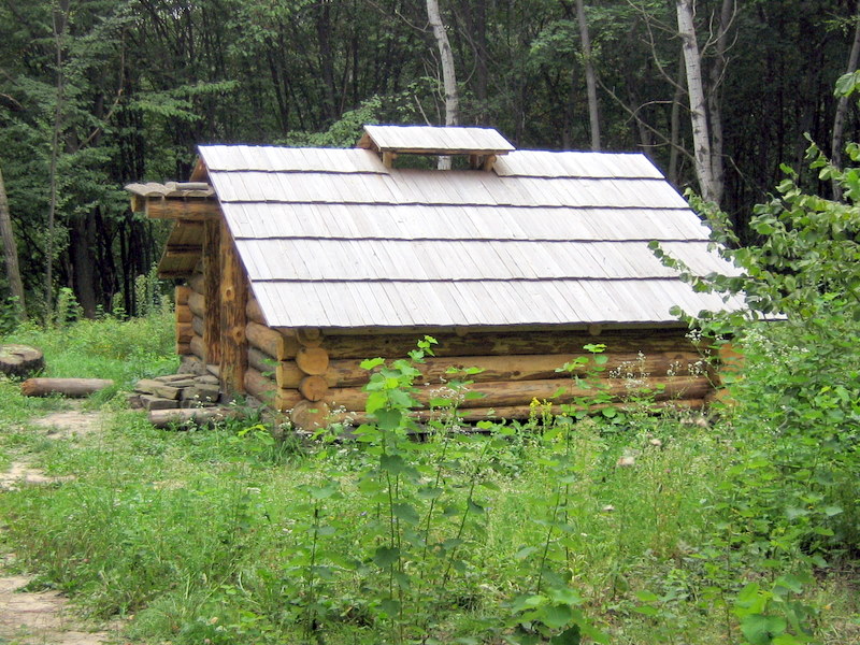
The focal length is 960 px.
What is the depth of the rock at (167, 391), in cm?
1024.2
